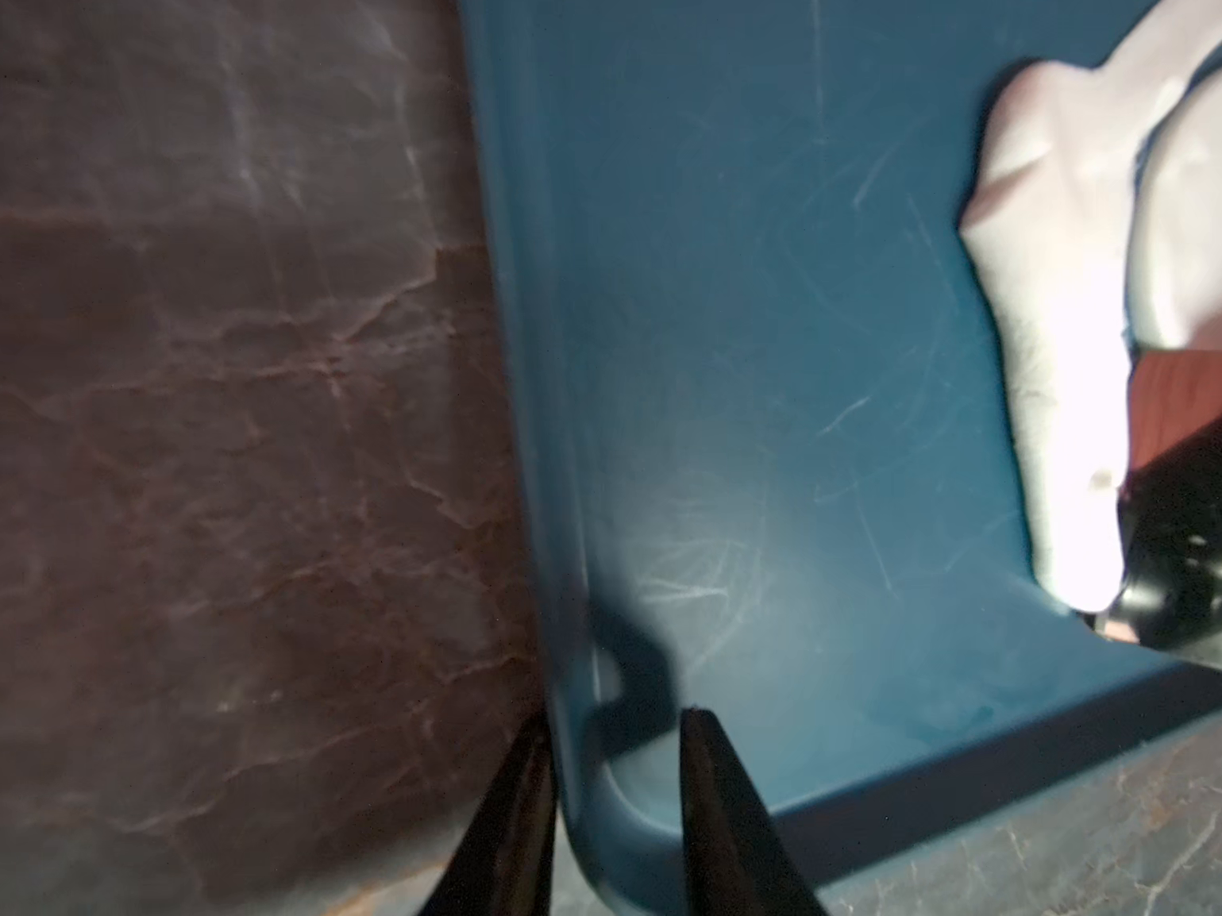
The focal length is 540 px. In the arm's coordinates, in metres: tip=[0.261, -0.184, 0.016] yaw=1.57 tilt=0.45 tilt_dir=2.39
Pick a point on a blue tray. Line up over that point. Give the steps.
Blue tray: at (729, 120)
Spot straight below the gripper: (615, 726)
Error right in the picture ≈ 0.019 m
Error up in the picture ≈ 0.098 m
Picture right, in the arm's axes = (cos(yaw), sin(yaw)) = (cos(1.57), sin(1.57)) = (0.001, 1.000)
Picture up, in the arm's axes = (-sin(yaw), cos(yaw)) = (-1.000, 0.001)
Move = error right · picture right + error up · picture up = 0.019 · (0.001, 1.000) + 0.098 · (-1.000, 0.001) = (-0.098, 0.019) m
Target = tip + move = (0.261, -0.184) + (-0.098, 0.019) = (0.163, -0.165) m
Distance to move = √((-0.098)² + 0.019²) = 0.100 m
Lined up before moving (within 0.02 m)? 0.100 ≥ 0.02, so no
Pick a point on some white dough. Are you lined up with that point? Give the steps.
White dough: at (1073, 120)
Spot straight below the gripper: (615, 726)
Error right in the picture ≈ 0.085 m
Error up in the picture ≈ 0.102 m
Picture right, in the arm's axes = (cos(yaw), sin(yaw)) = (cos(1.57), sin(1.57)) = (0.001, 1.000)
Picture up, in the arm's axes = (-sin(yaw), cos(yaw)) = (-1.000, 0.001)
Move = error right · picture right + error up · picture up = 0.085 · (0.001, 1.000) + 0.102 · (-1.000, 0.001) = (-0.102, 0.085) m
Target = tip + move = (0.261, -0.184) + (-0.102, 0.085) = (0.159, -0.099) m
Distance to move = √((-0.102)² + 0.085²) = 0.133 m
Lined up (within 0.02 m)? 0.133 ≥ 0.02, so no
